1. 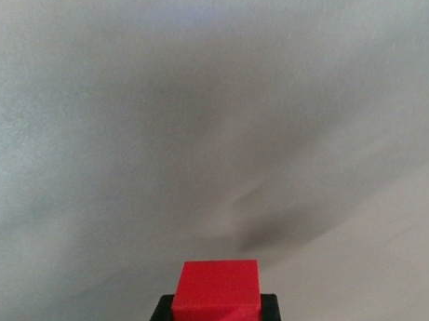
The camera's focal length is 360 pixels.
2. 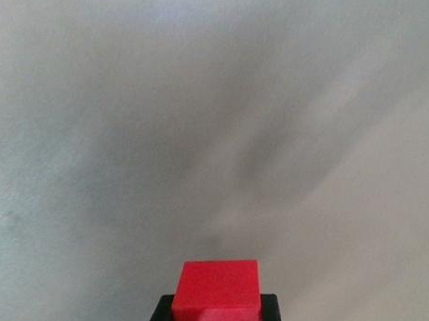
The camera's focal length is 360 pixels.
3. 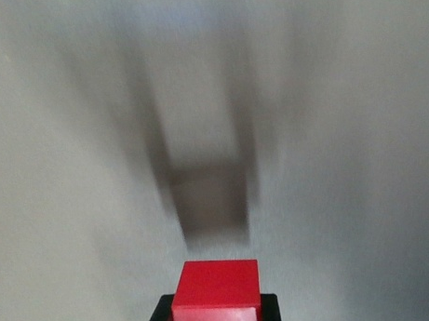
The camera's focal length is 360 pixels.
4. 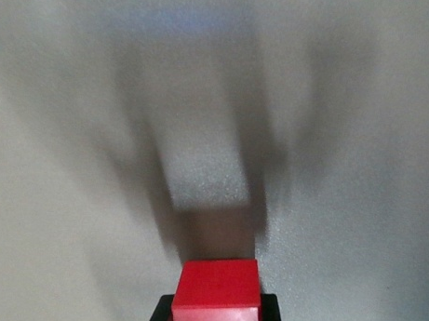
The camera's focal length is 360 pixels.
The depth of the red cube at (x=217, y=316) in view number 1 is one hundred thirty-seven millimetres.
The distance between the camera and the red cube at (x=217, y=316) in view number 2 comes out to one hundred thirty-seven millimetres.
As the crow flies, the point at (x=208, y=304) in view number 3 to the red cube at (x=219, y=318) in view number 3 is seven millimetres.
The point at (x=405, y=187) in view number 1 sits one hundred ninety-one millimetres from the camera.
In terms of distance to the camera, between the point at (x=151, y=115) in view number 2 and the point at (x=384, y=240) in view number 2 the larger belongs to the point at (x=384, y=240) in view number 2.
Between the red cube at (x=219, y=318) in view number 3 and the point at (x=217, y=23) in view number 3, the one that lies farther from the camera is the point at (x=217, y=23) in view number 3.
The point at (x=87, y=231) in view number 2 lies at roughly two hundred twenty-one millimetres from the camera.
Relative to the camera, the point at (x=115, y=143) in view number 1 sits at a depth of one hundred eighty-three millimetres.
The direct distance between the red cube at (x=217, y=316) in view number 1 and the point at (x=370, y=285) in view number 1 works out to one hundred thirty millimetres.
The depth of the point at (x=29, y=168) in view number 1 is one hundred eighty-eight millimetres.
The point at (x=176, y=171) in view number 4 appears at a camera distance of one hundred fifty-seven millimetres.
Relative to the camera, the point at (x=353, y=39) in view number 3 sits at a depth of one hundred sixty-two millimetres.
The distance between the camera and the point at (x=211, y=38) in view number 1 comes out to one hundred sixty-three millimetres.
